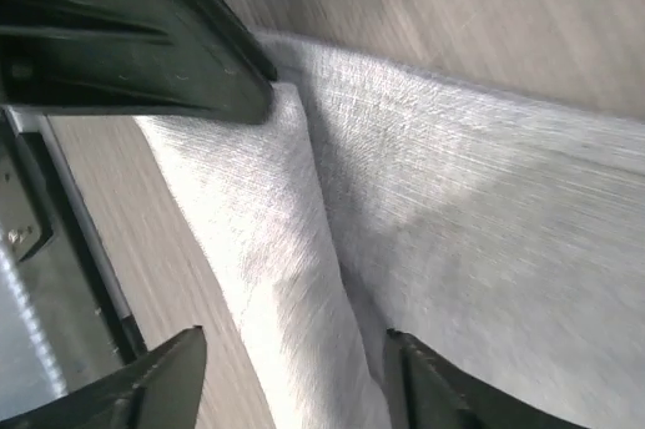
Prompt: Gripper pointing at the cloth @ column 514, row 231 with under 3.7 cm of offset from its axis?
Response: No.

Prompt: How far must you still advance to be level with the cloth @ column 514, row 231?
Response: 0.8 in.

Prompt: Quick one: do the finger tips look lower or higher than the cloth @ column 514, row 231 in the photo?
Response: Lower.

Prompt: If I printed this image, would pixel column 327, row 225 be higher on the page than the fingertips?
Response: Yes.

